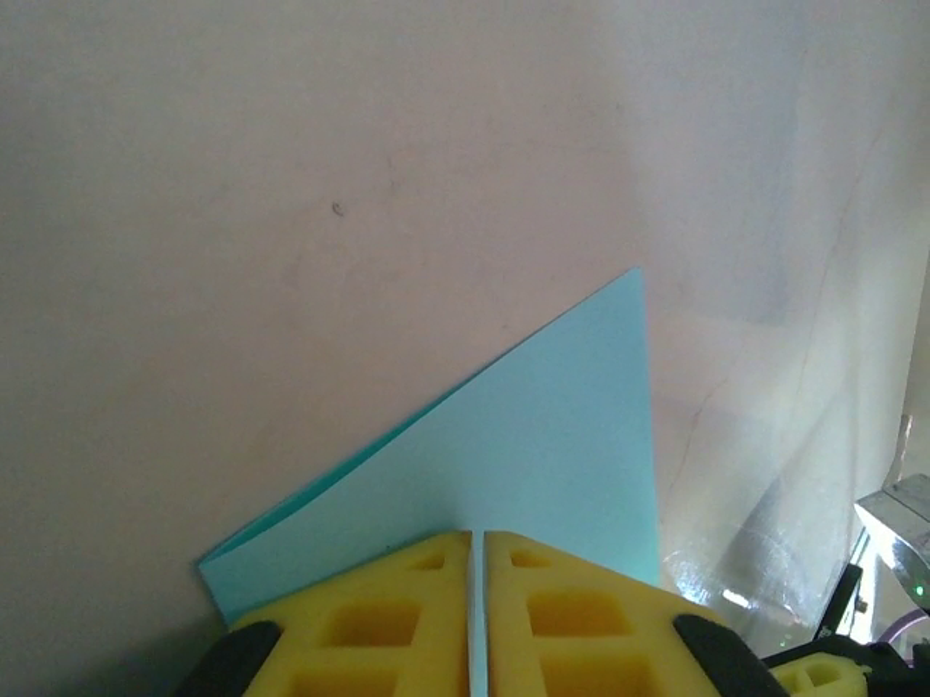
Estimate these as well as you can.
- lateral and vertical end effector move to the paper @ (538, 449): Right 12mm, up 9mm
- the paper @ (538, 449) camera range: 106mm
